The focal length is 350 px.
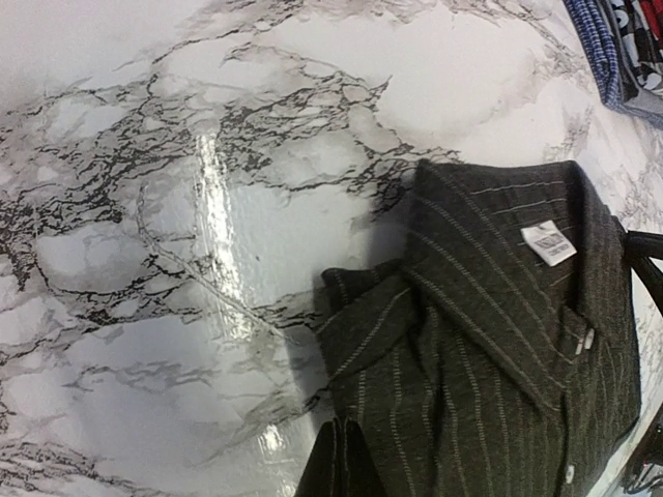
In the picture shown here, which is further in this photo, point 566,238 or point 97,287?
point 566,238

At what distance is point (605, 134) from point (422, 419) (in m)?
0.308

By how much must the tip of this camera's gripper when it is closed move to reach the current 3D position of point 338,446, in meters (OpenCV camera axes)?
(-0.001, -0.007, -0.017)

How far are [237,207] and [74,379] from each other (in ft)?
0.274

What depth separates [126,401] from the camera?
96mm

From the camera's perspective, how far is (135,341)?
3.90 inches

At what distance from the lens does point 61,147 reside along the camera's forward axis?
8.9cm

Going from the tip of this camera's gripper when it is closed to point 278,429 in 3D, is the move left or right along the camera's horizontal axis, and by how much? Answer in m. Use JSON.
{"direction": "left", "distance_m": 0.023}

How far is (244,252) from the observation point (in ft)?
0.380

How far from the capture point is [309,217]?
0.125 m

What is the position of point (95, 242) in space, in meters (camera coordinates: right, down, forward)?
(-0.078, -0.004, 0.095)

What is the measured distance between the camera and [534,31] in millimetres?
203

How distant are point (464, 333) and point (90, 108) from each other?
154mm

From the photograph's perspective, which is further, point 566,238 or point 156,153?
point 566,238

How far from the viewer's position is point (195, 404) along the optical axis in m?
0.106

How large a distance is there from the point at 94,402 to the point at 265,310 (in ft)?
0.231

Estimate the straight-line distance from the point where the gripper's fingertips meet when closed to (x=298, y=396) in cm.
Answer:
3.3

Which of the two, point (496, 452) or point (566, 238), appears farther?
point (566, 238)

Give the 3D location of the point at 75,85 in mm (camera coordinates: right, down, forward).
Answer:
(-93, -60, 89)

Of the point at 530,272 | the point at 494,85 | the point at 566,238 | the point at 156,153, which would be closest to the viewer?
the point at 156,153

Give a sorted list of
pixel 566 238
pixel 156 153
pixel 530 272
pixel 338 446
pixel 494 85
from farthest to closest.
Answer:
pixel 494 85, pixel 566 238, pixel 530 272, pixel 156 153, pixel 338 446

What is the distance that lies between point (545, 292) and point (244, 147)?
13.3 cm

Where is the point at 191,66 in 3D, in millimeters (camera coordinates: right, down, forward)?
(-54, -69, 107)

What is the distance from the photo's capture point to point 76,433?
8.7cm

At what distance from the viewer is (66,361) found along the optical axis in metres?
0.088

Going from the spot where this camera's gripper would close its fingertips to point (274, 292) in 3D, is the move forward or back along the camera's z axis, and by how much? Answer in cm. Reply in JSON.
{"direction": "forward", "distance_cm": 2.7}

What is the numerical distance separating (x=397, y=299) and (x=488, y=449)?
2.67 inches
